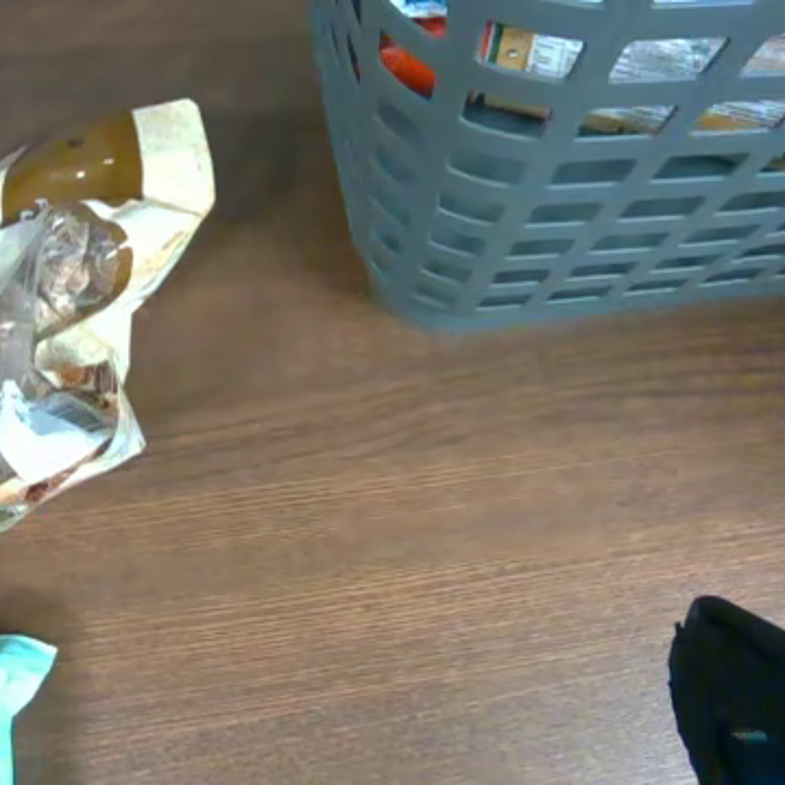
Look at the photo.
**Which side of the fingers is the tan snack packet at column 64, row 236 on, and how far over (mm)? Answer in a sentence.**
Seen from the wrist camera, the tan snack packet at column 64, row 236 is offset from the fingertips by 112 mm left.

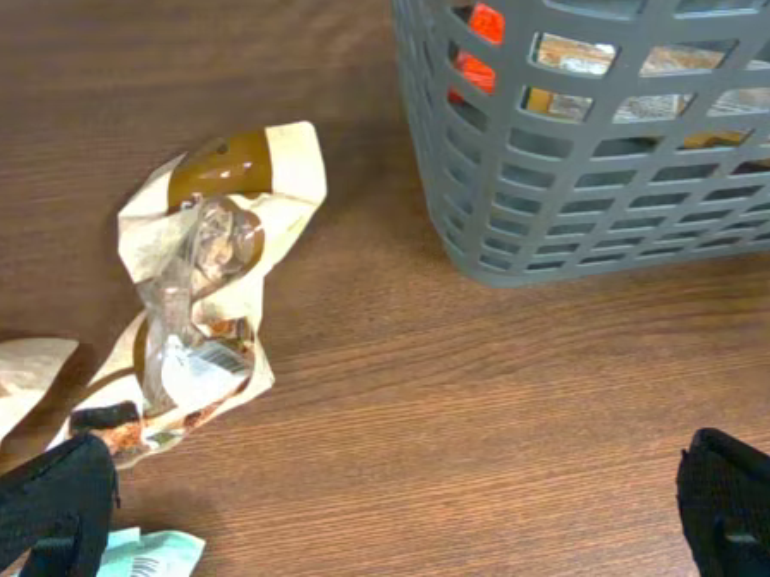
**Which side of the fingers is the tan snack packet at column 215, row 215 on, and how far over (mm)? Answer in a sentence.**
Seen from the wrist camera, the tan snack packet at column 215, row 215 is offset from the fingertips by 111 mm left.

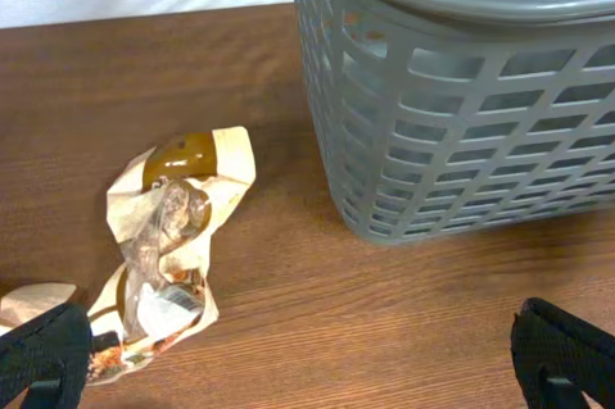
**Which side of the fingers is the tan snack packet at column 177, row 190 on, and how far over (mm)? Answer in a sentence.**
Seen from the wrist camera, the tan snack packet at column 177, row 190 is offset from the fingertips by 106 mm left.

